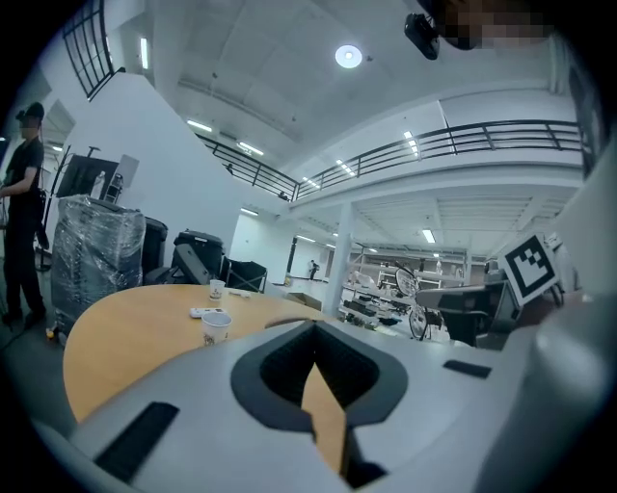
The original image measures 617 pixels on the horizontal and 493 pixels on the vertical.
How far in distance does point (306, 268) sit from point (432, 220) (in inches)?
172.49

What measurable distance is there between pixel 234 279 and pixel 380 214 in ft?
11.329

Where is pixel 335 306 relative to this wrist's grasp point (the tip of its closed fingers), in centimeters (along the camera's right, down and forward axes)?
(45.4, 105.8, 245.5)

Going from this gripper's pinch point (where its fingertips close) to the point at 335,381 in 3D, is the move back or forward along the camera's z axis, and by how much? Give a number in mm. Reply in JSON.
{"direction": "back", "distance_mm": 37}

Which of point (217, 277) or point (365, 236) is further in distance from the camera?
point (365, 236)

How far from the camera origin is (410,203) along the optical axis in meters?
2.606

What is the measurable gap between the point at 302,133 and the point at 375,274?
251.78 inches

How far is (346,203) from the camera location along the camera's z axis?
2756 mm

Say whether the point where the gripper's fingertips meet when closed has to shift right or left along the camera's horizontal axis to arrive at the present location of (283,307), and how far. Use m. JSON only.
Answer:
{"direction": "left", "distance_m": 0.157}

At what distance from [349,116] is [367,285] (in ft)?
14.546

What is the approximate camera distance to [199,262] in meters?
1.038

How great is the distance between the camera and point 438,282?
15.312ft

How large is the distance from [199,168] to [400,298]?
11.980 feet

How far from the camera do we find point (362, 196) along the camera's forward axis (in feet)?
8.177

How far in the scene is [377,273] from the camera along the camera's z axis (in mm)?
6012

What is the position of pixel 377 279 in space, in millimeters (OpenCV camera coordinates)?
(2922, 1453, 6014)

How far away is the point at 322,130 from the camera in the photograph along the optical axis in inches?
158.57

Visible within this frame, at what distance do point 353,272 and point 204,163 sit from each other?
323.7 centimetres

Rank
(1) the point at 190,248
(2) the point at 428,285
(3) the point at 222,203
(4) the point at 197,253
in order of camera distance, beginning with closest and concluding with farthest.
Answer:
(1) the point at 190,248
(4) the point at 197,253
(3) the point at 222,203
(2) the point at 428,285

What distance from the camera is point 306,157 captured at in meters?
4.827

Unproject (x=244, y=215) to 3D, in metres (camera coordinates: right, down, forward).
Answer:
(-2.213, -1.055, 4.547)

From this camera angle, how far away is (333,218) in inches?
168.84

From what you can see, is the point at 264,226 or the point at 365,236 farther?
the point at 264,226

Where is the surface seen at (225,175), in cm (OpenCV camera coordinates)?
(-145.2, -120.7, 211.8)

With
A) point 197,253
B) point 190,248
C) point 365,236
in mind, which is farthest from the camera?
point 365,236

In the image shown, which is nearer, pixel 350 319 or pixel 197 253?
pixel 197 253

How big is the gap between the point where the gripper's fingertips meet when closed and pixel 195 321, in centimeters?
50.2
